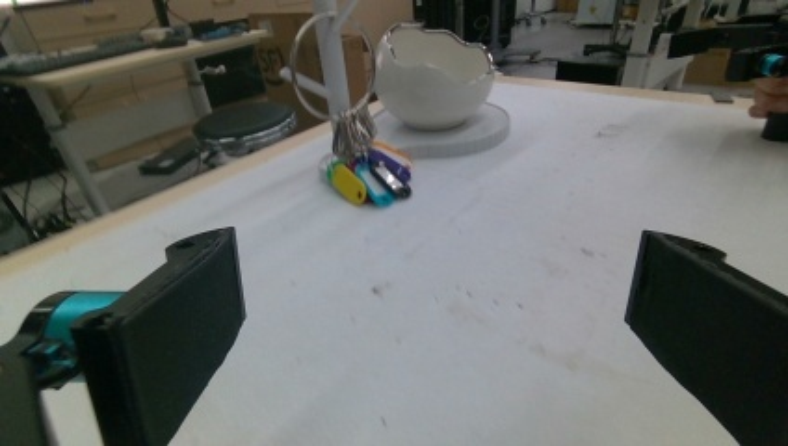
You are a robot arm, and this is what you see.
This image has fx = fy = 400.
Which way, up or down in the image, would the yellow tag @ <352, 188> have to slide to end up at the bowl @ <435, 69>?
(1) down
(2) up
(2) up

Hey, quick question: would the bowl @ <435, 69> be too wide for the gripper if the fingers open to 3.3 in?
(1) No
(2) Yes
(2) Yes

